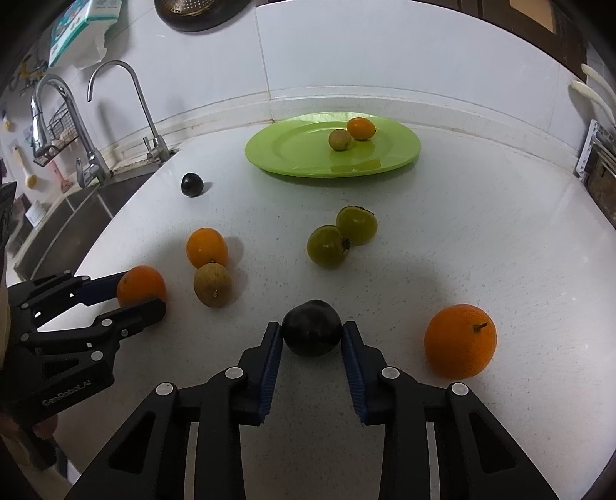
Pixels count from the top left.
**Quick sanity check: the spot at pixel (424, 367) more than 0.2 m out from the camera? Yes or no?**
No

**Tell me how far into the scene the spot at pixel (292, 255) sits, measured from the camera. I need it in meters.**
0.172 m

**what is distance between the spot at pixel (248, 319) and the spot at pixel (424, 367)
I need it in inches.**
4.3 in

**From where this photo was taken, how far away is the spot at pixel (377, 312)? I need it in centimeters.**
13.7 cm

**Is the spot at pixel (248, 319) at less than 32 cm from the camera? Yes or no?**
Yes

